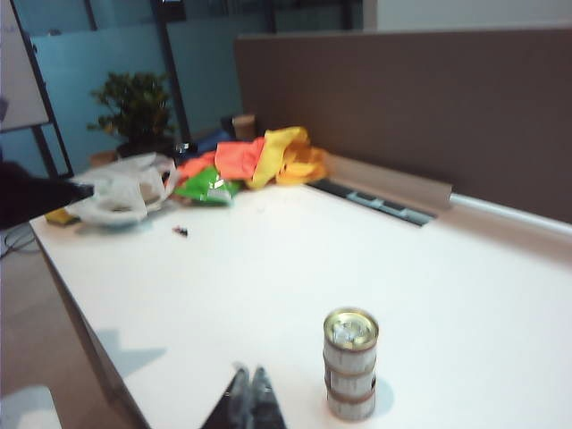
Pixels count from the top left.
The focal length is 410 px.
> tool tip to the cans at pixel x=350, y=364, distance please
about 31.8 centimeters
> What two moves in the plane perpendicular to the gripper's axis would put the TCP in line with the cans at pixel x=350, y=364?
right 6.2 centimeters, down 24.4 centimeters
